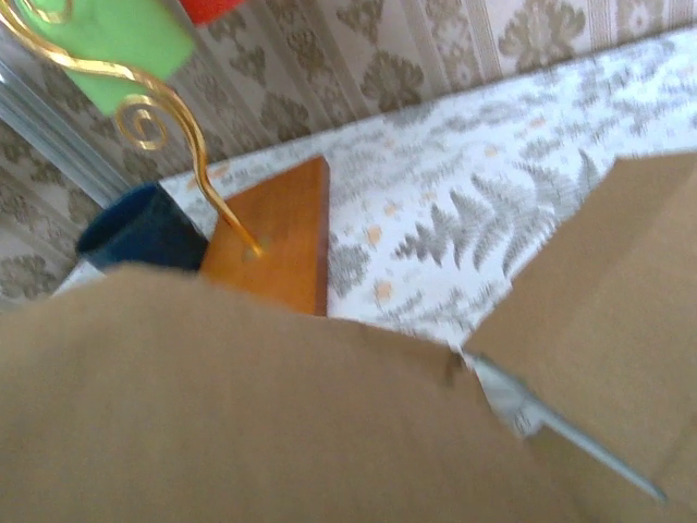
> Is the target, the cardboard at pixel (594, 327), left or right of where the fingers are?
Aligning the TCP with the cardboard at pixel (594, 327) requires a shift to the right.
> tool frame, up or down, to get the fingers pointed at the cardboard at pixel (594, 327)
In gripper coordinates, pointing straight at the cardboard at pixel (594, 327) requires the gripper to move down.
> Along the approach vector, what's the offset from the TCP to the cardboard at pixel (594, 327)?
The gripper's remaining advance to be level with the cardboard at pixel (594, 327) is 3.6 inches.
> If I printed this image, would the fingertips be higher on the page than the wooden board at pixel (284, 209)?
No.
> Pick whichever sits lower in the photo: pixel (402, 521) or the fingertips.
Pixel (402, 521) is lower in the photo.
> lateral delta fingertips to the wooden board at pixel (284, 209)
To line the gripper up with the wooden board, it needs to move 2.3 inches left.
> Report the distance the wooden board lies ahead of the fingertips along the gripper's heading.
The forward distance from the fingertips along the gripper's axis to the wooden board is 11.5 inches.
